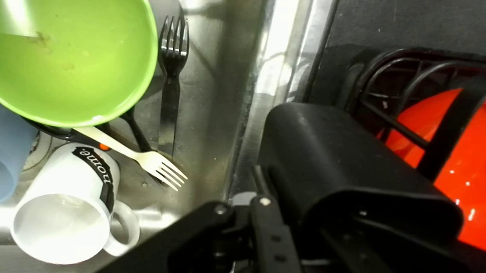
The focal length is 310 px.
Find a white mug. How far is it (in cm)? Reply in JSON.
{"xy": [68, 205], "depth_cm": 30.2}
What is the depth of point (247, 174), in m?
0.264
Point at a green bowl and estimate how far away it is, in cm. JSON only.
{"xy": [59, 54], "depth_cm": 28.6}
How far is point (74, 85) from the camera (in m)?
0.292
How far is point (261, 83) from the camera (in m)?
0.227
